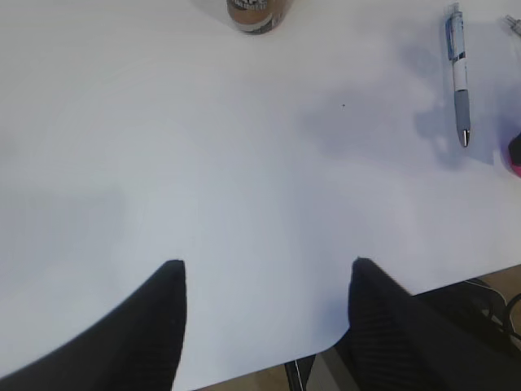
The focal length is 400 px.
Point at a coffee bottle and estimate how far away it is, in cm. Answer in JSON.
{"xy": [256, 16], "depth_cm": 37.3}
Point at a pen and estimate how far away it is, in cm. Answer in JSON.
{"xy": [454, 24], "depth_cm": 40.4}
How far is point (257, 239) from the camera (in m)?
0.379
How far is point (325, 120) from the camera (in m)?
0.397
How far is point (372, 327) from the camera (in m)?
0.100
